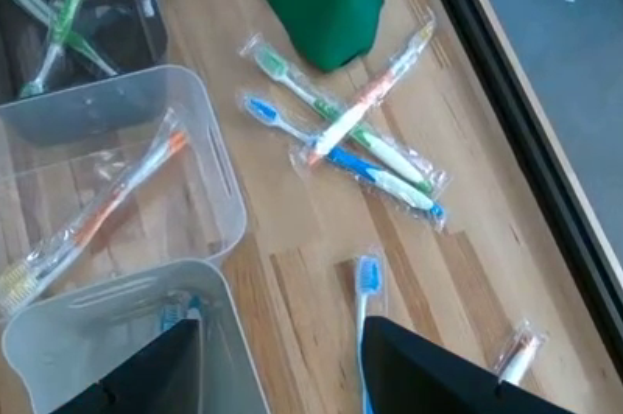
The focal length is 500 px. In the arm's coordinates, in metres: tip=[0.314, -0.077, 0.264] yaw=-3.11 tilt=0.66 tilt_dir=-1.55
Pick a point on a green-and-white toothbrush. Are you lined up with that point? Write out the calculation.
Green-and-white toothbrush: pixel (67, 5)
Where the gripper would land if lowered straight down: (257, 378)
Gap right in the picture ≈ -0.160 m
Gap up in the picture ≈ 0.314 m
Picture right, in the arm's axes = (cos(yaw), sin(yaw)) = (cos(-3.11), sin(-3.11)) = (-1.000, -0.032)
Picture up, in the arm's axes = (-sin(yaw), cos(yaw)) = (0.032, -1.000)
Move = gap right * picture right + gap up * picture up = -0.160 * (-1.000, -0.032) + 0.314 * (0.032, -1.000) = (0.170, -0.309) m
New position = tip + move = (0.314, -0.077) + (0.170, -0.309) = (0.484, -0.386) m
Distance to move = sqrt(0.170^2 + (-0.309)^2) = 0.353 m
Lined up (within 0.02 m)? 0.353 >= 0.02, so no
